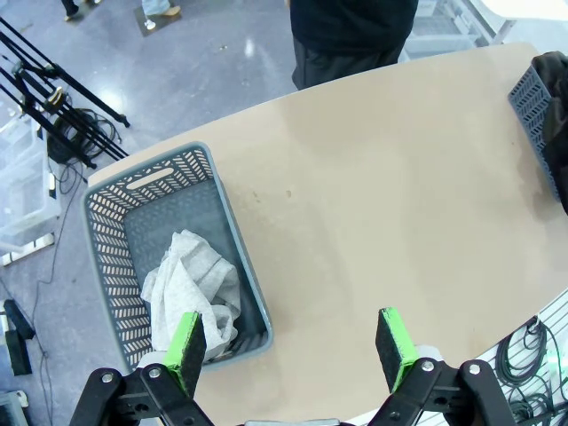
Which of the grey garment at (191,289) and point (260,248) is at the front, depth-wise? The grey garment at (191,289) is closest.
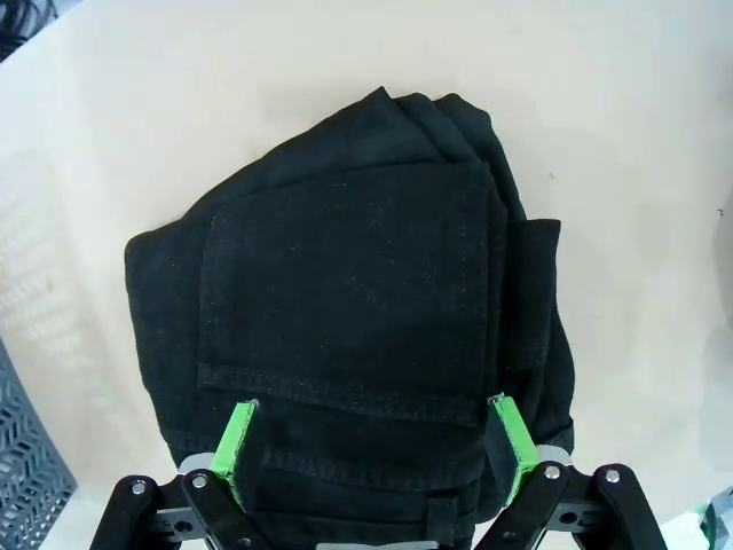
Which of the black bottoms at (355,311) and point (568,439) is at the front, depth-wise? The black bottoms at (355,311) is closest.
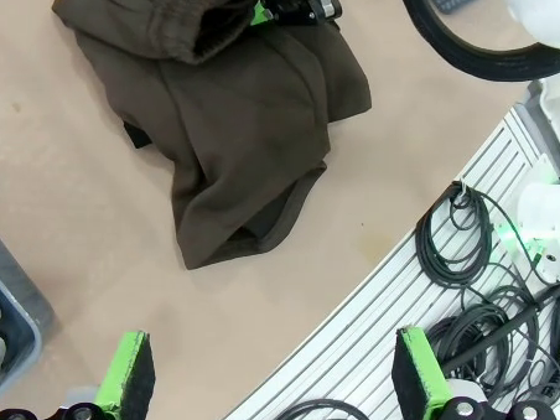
Which of point (363,219) and the trousers at (227,118) is at the front, depth-wise? The trousers at (227,118) is closest.
